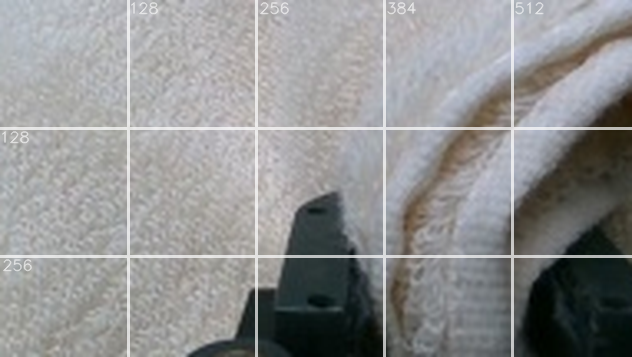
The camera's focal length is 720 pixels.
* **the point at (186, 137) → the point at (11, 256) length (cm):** 2.9
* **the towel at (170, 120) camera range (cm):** 10.9
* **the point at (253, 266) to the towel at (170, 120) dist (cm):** 2.6
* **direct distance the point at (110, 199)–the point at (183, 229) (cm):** 1.1
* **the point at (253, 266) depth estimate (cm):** 9.8
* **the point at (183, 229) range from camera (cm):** 10.0
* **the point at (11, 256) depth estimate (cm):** 9.9
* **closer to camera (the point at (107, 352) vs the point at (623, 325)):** point at (623, 325)
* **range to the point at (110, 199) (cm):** 10.2
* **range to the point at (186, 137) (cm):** 10.7
